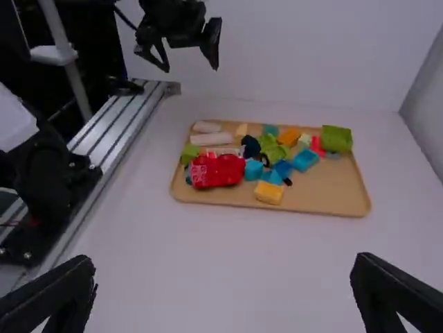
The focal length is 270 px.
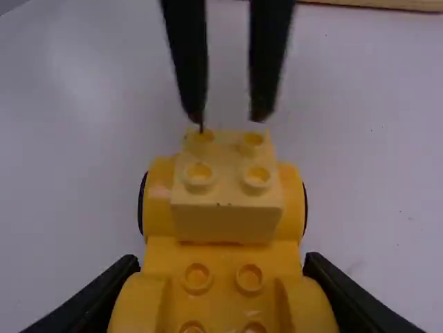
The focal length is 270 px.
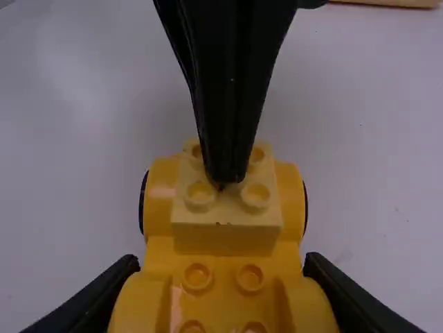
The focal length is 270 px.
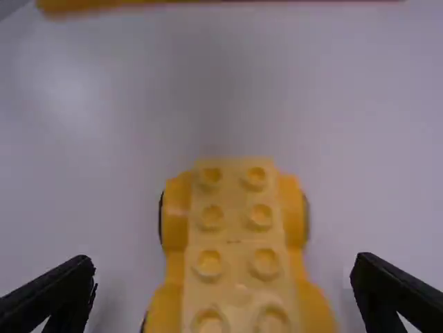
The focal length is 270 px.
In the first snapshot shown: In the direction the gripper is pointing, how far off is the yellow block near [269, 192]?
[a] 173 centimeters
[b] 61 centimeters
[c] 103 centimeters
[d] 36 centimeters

d

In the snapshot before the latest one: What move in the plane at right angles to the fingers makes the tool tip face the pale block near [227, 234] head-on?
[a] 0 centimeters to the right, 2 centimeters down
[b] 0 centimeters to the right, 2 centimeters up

b

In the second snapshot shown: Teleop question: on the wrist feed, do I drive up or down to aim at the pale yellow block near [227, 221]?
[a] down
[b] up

b

